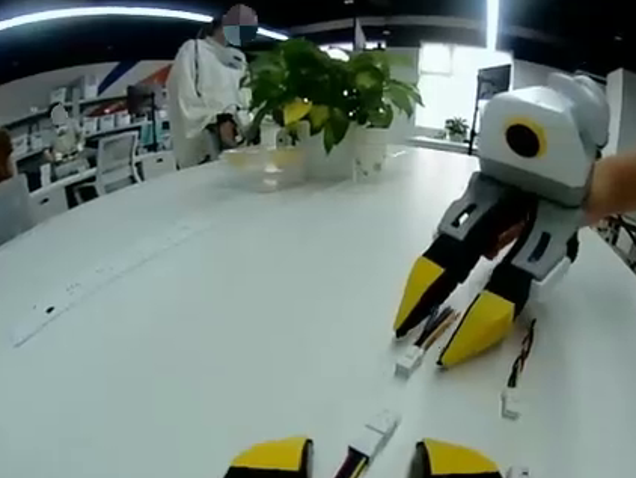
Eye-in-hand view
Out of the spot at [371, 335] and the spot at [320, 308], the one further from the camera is the spot at [320, 308].
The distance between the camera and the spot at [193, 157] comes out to 50.5 inches.
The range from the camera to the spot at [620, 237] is 82.7 inches.
